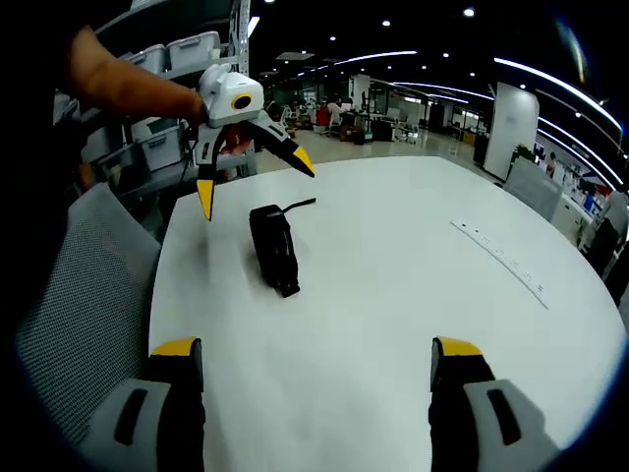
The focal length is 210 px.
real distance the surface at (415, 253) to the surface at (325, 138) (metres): 4.939
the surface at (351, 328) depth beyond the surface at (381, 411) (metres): 0.076
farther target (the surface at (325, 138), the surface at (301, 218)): surface at (325, 138)
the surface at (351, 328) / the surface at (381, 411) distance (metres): 0.099
